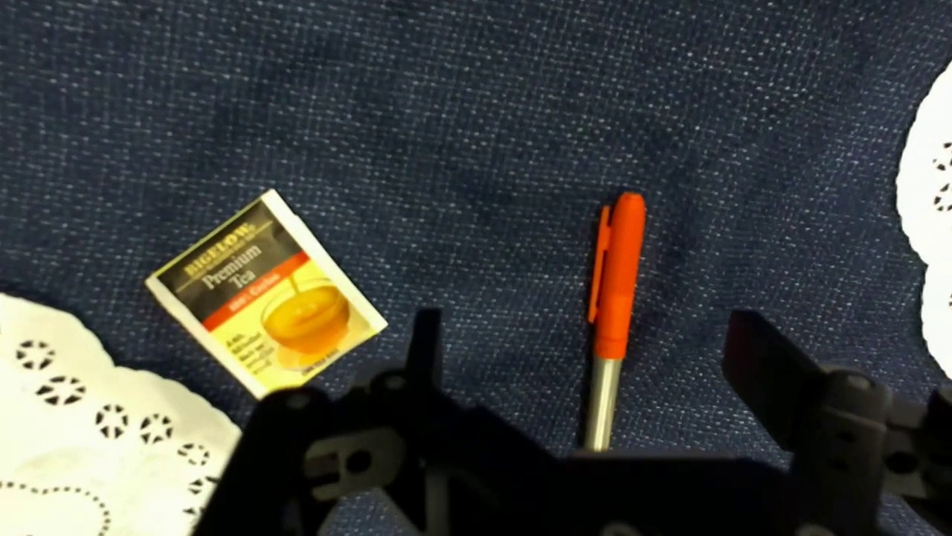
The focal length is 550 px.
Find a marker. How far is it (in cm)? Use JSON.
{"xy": [619, 278], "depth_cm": 20.3}
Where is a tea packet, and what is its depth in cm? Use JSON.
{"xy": [268, 297], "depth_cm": 19.3}
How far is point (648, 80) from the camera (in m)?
0.19
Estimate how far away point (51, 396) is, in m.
0.19
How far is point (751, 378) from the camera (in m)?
0.14
